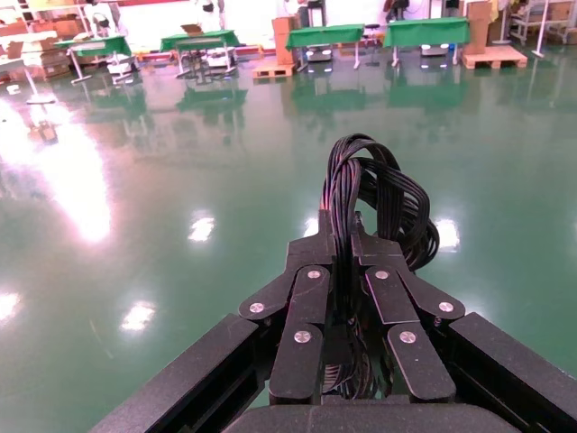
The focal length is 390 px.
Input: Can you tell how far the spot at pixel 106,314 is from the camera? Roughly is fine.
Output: It's 80 inches away.
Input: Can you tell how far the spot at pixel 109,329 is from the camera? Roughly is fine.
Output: It's 75 inches away.
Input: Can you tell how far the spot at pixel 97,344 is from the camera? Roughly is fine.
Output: It's 73 inches away.
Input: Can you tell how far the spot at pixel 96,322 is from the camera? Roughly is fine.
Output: It's 78 inches away.
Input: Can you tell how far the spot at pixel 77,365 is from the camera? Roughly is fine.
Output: It's 69 inches away.
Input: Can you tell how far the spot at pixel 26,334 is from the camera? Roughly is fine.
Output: It's 77 inches away.
